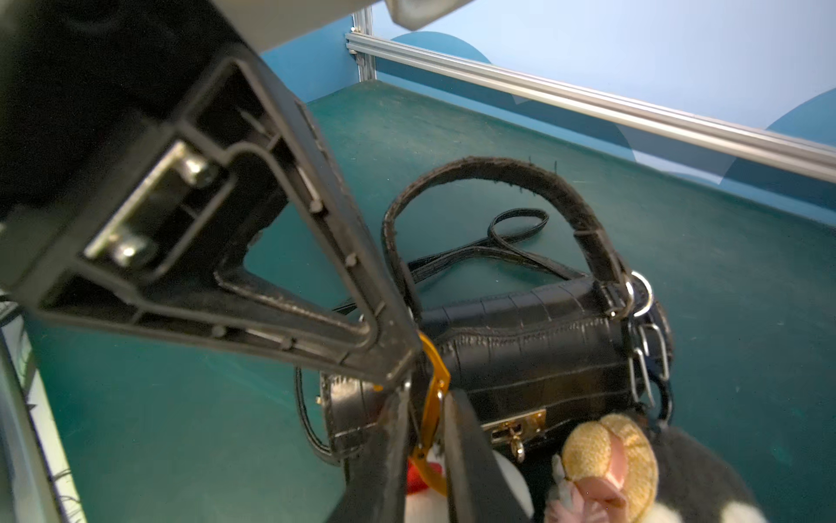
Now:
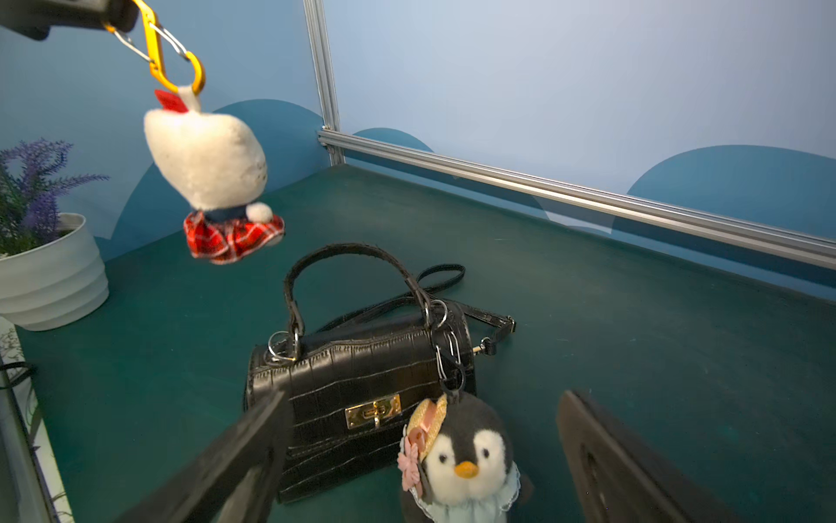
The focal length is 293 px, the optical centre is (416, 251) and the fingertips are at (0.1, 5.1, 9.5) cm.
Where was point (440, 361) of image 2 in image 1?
[632, 371]
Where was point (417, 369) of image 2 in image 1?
[582, 376]
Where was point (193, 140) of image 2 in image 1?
out of view
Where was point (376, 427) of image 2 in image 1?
[519, 458]
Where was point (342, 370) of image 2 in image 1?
[473, 375]
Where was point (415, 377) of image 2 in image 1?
[573, 386]
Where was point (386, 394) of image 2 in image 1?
[527, 409]
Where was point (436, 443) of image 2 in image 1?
[648, 516]
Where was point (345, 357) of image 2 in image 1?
[478, 356]
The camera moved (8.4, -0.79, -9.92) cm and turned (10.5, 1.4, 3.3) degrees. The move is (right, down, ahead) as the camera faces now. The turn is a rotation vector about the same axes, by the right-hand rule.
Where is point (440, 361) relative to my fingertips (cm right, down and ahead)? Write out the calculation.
Same point in image 1: (632, 371)
Lens distortion: small
Without the rotation = (632, 371) rotated by (-10.5, -1.4, -3.3) degrees = (649, 422)
Shift in x = 649 - 440 = 209 px
Pixels from centre = 649 - 416 = 233 px
Depth = (focal length · move right - pixels from centre · move ahead) / shift = (293 · 8.4 - 233 · (-9.92)) / 209 = (2461.2 - (-2311.36)) / 209 = 4772.56 / 209 = 22.8 cm
Right of the camera ≈ 1.9 cm
Down from the camera ≈ 8.0 cm
From the fingertips = (right, down, depth) - fingertips = (1.9, 8.0, 22.8) - (0.1, 5.1, 9.5) = (1.8, 2.9, 13.3) cm
Is that point where the fingertips would close? no
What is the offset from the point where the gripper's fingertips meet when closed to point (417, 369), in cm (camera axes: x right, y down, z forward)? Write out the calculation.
Same point in image 1: (582, 376)
Lens distortion: small
Without the rotation = (582, 376) rotated by (-10.5, -1.4, -3.3) degrees = (598, 432)
Shift in x = 598 - 417 = 181 px
Pixels from centre = 598 - 416 = 182 px
Depth = (focal length · move right - pixels from centre · move ahead) / shift = (293 · 8.4 - 182 · (-9.92)) / 181 = (2461.2 - (-1805.44)) / 181 = 4266.64 / 181 = 23.6 cm
Right of the camera ≈ 0.1 cm
Down from the camera ≈ 8.8 cm
From the fingertips = (right, down, depth) - fingertips = (0.1, 8.8, 23.6) - (0.1, 5.1, 9.5) = (0.0, 3.7, 14.1) cm
Is that point where the fingertips would close? no
